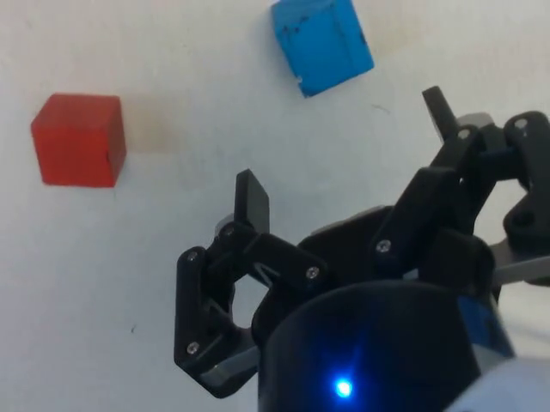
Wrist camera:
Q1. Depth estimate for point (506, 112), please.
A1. Approximately 16.0 in.

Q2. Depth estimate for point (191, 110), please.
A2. Approximately 15.5 in.

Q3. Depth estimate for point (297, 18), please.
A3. Approximately 12.3 in.

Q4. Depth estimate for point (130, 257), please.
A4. Approximately 19.0 in.

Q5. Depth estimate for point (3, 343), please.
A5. Approximately 21.7 in.

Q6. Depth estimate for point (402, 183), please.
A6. Approximately 17.5 in.

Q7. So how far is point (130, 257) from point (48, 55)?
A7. Approximately 7.6 in.

